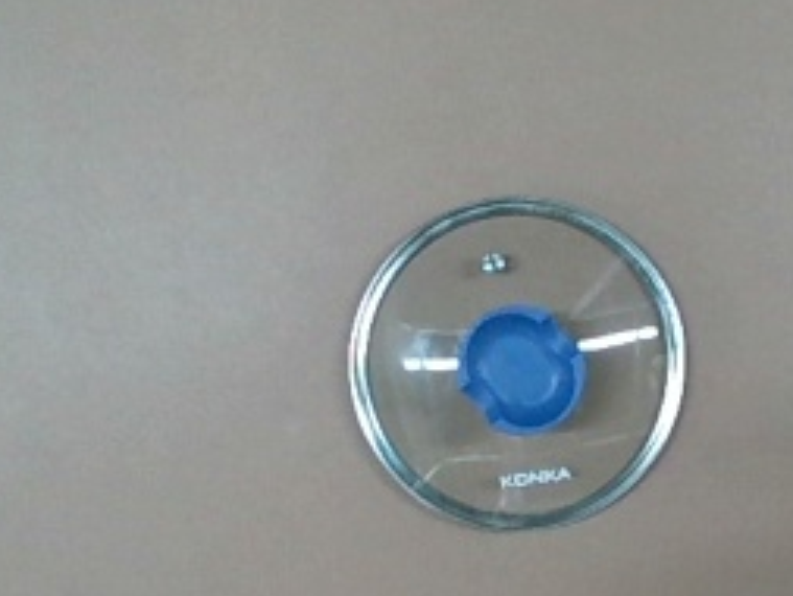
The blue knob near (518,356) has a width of 0.053m.
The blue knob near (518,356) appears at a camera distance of 0.575m.
